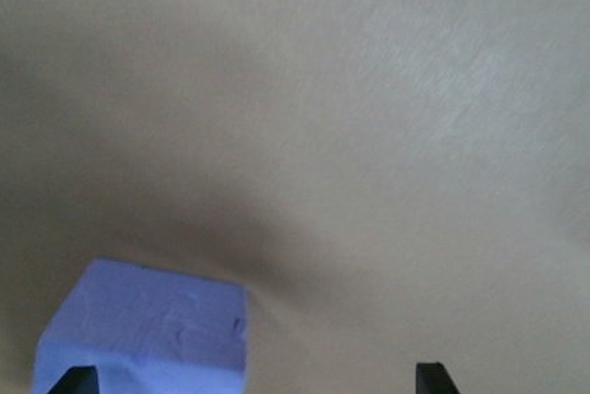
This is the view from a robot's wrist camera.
Move the jaws to point at the purple block at (x=162, y=339): how far each way? [cm]
Answer:
Centering the claw on the purple block at (x=162, y=339) means moving it 2.8 cm to the left and 1.2 cm up.
Give the depth of the purple block at (x=162, y=339) relative to the camera. [cm]
Answer:
The camera is separated from the purple block at (x=162, y=339) by 15.9 cm.
